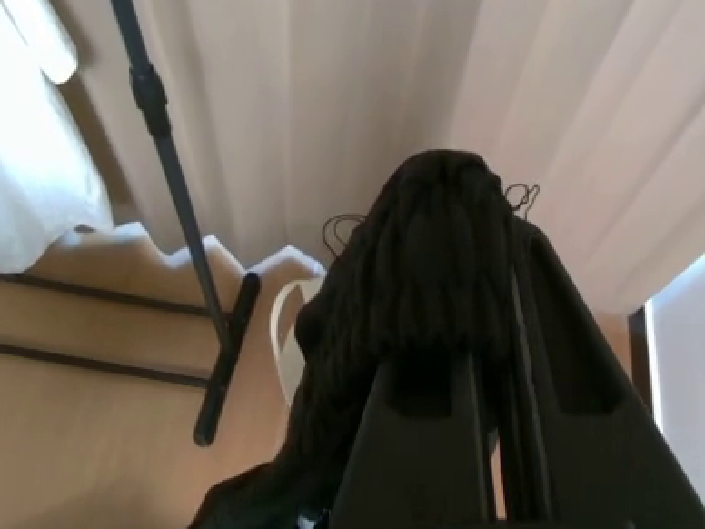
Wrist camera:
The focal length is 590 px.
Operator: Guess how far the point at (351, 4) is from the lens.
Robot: Approximately 0.832 m.
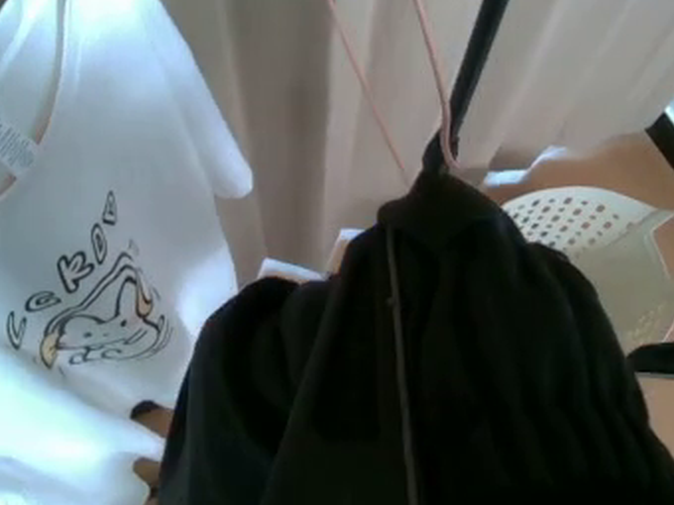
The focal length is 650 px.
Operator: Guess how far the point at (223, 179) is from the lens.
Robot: Approximately 0.778 m.
